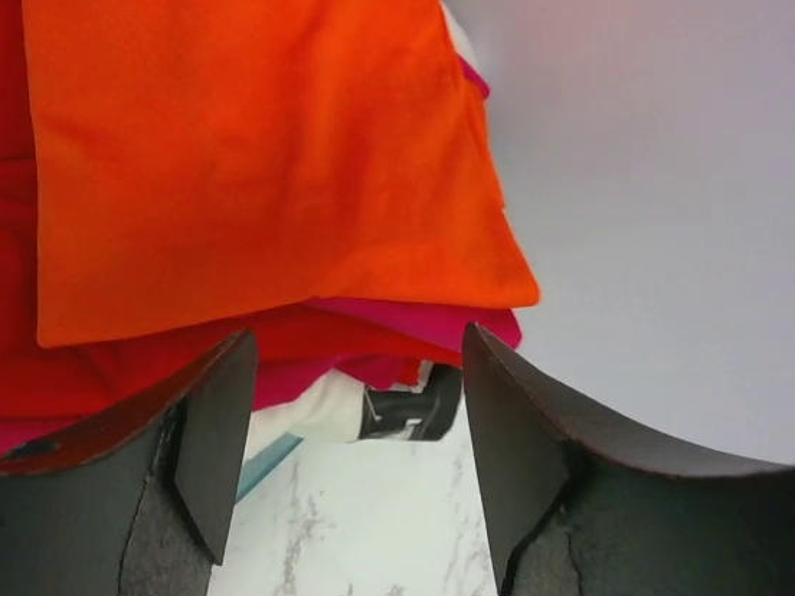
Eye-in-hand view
the orange cloth located at (259,124) distance from fingertips (centimetres): 13
